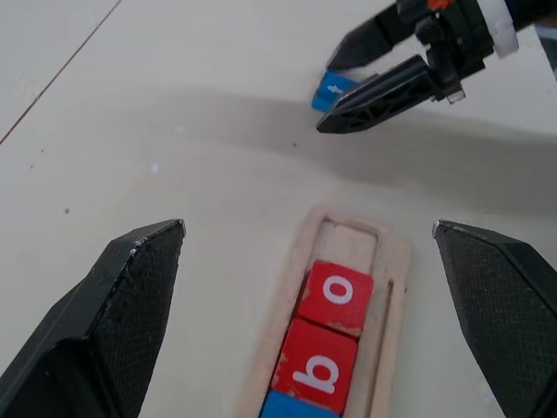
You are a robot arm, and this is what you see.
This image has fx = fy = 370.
Less than 40 mm from the camera: is that where pixel <530, 314> is? Yes or no?
No.
Please report the distance between the lens and pixel <252, 116>. Tell me briefly.
Somewhere near 245 mm.
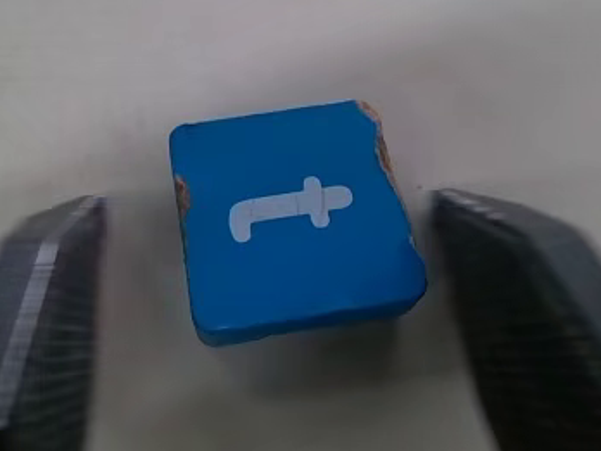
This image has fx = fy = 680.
Less than 60 mm from the camera: is that where pixel <235, 381> is? Yes or no?
No.
Please report the distance between the lens and pixel <83, 30>. Tell me briefly.
Somewhere near 117 mm.
